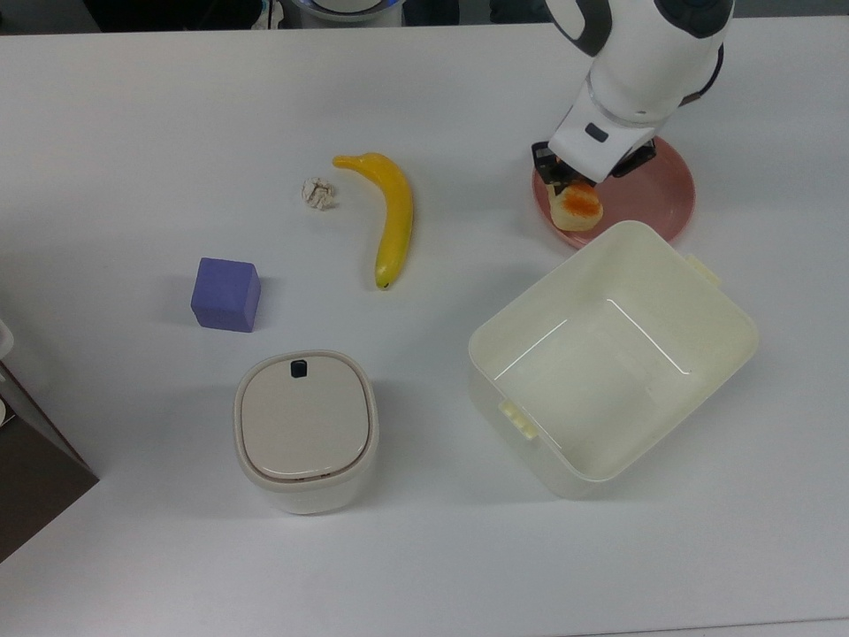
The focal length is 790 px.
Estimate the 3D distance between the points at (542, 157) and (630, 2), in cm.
23.8
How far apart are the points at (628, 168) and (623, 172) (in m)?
0.010
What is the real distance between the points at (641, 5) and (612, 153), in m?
0.148
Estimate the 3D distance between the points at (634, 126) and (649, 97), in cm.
5.0
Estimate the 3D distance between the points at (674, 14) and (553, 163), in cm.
26.9
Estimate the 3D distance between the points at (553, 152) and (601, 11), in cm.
20.9
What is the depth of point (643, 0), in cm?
60.8
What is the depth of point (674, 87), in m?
0.655
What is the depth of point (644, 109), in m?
0.697
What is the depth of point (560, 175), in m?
0.897
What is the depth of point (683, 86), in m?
0.659
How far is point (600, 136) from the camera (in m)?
0.729
